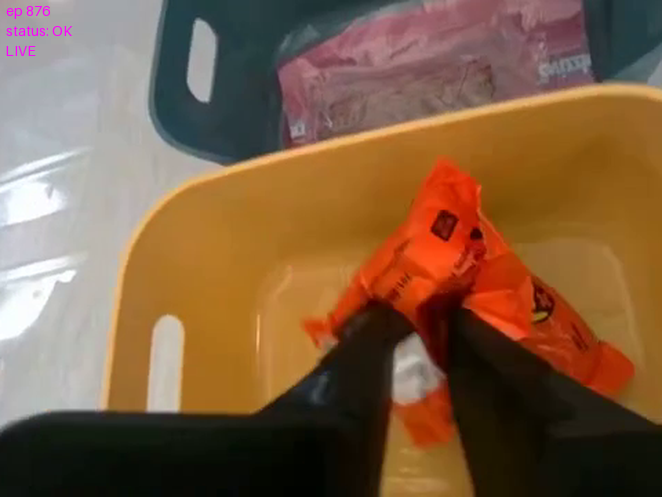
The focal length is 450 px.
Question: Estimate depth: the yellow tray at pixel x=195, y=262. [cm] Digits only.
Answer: 14.6

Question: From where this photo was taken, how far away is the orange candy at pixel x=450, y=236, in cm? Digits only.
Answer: 10.0

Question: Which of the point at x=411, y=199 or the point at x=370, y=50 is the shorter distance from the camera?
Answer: point at x=411, y=199

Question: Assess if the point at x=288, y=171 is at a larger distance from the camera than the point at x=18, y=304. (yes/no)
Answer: no

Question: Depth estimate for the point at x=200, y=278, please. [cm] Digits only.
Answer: 14.9

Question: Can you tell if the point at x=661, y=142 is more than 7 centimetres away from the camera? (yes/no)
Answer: yes

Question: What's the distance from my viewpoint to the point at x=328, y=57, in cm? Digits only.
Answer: 17.9

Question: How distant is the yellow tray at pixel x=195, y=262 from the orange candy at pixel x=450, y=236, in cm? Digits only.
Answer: 8.4

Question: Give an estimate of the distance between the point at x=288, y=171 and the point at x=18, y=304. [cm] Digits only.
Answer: 19.4

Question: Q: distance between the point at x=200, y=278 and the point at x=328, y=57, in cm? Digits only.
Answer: 10.0

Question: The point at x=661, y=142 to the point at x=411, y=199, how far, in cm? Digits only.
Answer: 6.3

